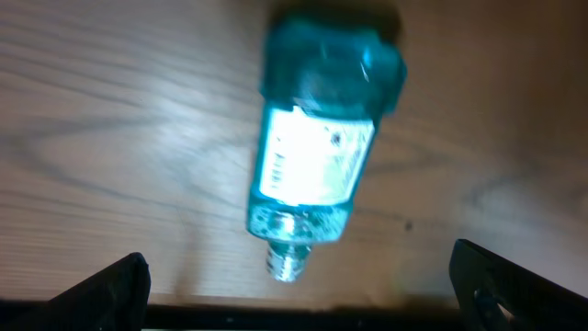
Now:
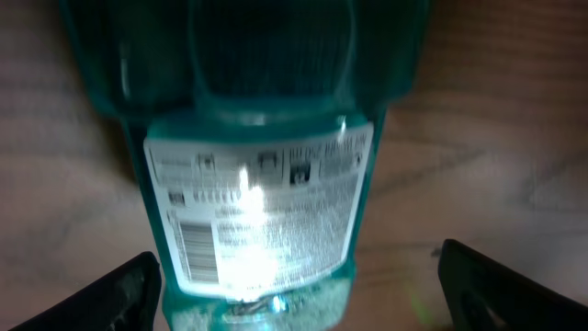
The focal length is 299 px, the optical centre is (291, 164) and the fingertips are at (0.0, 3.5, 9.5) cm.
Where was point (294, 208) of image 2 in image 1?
[330, 157]
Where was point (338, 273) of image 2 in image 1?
[342, 205]
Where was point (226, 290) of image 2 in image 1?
[283, 195]
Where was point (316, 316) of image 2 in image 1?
[326, 230]
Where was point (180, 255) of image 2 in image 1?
[267, 170]
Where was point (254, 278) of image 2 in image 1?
[300, 191]
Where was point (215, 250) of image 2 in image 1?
[284, 170]
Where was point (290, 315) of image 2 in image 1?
[312, 224]
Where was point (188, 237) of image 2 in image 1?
[275, 161]
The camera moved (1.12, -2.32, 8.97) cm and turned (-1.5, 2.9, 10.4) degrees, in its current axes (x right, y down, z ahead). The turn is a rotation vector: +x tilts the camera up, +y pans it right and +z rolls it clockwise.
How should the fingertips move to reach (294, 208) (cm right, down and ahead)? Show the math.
In image 1: (330, 157)
Lens distortion: small
Corrected for the turn = (330, 157) rotated by (1.5, -2.9, -10.4) degrees = (312, 144)
Shift in y = 144 − 208 = -64 px
Pixels from centre = 144 − 164 = -20 px
Depth = (focal length × move down − pixels from centre × move ahead) ÷ shift = (299 × (-2.32) − (-20) × 8.97) ÷ (-64) = (-693.68 − (-179.4)) ÷ (-64) = -514.28 ÷ (-64) = 8.0 cm
Right of the camera = (x − centre x) × depth ÷ focal length = (294 − 291) × 8.0 ÷ 299 = 0.1 cm
Down from the camera = (y − centre y) × depth ÷ focal length = (208 − 164) × 8.0 ÷ 299 = 1.2 cm
Offset = (right, down, depth) − fingertips = (0.1, 1.2, 8.0) − (0.0, 3.5, 9.5) = (0.1, -2.3, -1.5) cm
Between the fingers? no
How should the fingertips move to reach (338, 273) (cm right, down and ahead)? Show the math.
In image 1: (342, 205)
Lens distortion: small
Corrected for the turn = (342, 205) rotated by (1.5, -2.9, -10.4) degrees = (332, 188)
Shift in y = 188 − 273 = -85 px
Pixels from centre = 188 − 164 = 24 px
Depth = (focal length × move down − pixels from centre × move ahead) ÷ shift = (299 × (-2.32) − 24 × 8.97) ÷ (-85) = (-693.68 − 215.28) ÷ (-85) = -908.96 ÷ (-85) = 10.7 cm
Right of the camera = (x − centre x) × depth ÷ focal length = (338 − 291) × 10.7 ÷ 299 = 1.7 cm
Down from the camera = (y − centre y) × depth ÷ focal length = (273 − 164) × 10.7 ÷ 299 = 3.9 cm
Offset = (right, down, depth) − fingertips = (1.7, 3.9, 10.7) − (0.0, 3.5, 9.5) = (1.7, 0.4, 1.2) cm
Between the fingers? maybe
